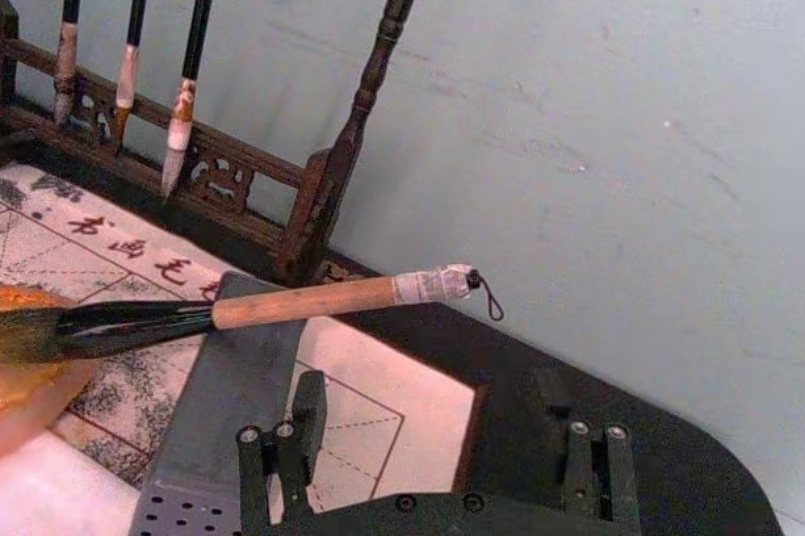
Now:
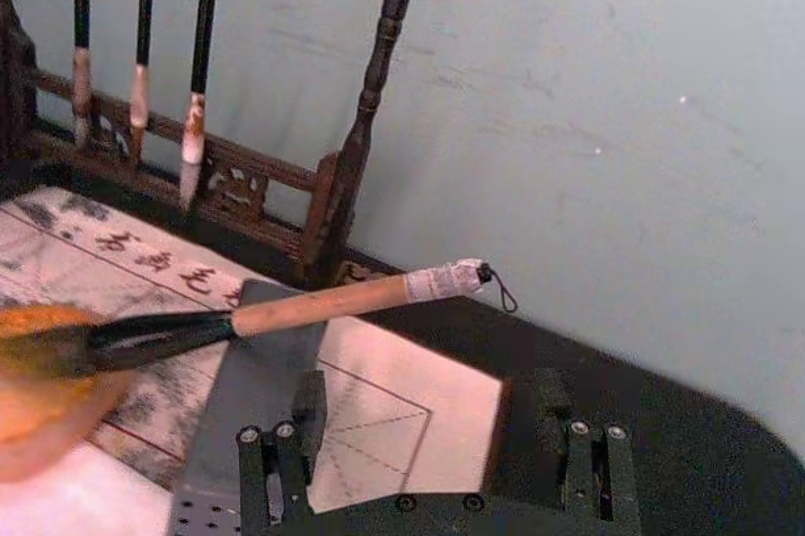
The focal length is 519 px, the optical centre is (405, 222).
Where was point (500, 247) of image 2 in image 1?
[482, 257]
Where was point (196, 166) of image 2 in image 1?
[181, 153]
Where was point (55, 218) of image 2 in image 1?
[25, 197]
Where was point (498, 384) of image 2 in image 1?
[471, 392]
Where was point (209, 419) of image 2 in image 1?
[180, 414]
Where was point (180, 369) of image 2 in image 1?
[150, 361]
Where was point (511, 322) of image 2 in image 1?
[486, 331]
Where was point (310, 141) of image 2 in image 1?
[297, 137]
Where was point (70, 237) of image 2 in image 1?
[40, 217]
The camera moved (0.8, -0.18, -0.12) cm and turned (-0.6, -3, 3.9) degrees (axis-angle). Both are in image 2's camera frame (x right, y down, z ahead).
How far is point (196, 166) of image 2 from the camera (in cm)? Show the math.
Match in image 1: (181, 153)
Lens distortion: small
With the camera's turn undone = (181, 153) rotated by (0.6, 3, -3.9) degrees = (208, 163)
Parallax in x = 208 - 196 = 12 px
Pixels from centre = 208 - 405 = -197 px
Depth = (focal length * move right - pixels from centre * move ahead) / parallax = (519 * 0.8 - (-197) * (-0.12)) / 12 = (415.2 - 23.64) / 12 = 391.56 / 12 = 32.6 cm
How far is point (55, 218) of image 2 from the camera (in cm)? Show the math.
Match in image 1: (25, 197)
Lens distortion: small
With the camera's turn undone = (25, 197) rotated by (0.6, 3, -3.9) degrees = (64, 217)
Parallax in x = 64 - 55 = 9 px, too small to triangulate
Depth ≈ 38.2 cm
